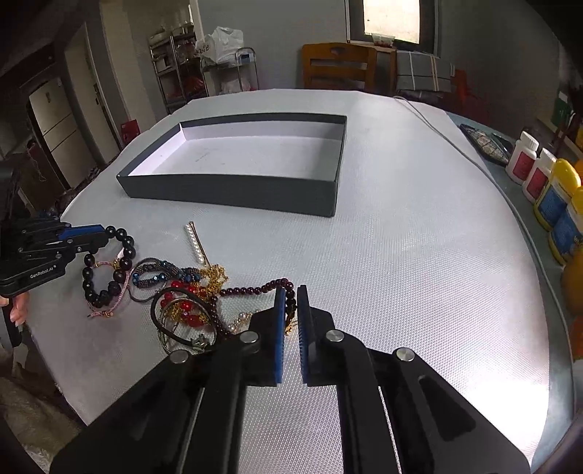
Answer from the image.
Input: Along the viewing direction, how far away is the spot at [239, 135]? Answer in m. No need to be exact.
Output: approximately 0.34 m
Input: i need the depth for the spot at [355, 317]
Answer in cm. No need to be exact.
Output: approximately 15 cm
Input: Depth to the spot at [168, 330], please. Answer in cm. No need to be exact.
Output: approximately 14 cm
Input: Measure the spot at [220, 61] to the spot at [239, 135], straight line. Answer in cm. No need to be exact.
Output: approximately 100 cm
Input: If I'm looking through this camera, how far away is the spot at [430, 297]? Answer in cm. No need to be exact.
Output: approximately 15 cm
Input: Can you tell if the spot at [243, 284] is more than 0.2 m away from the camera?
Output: no
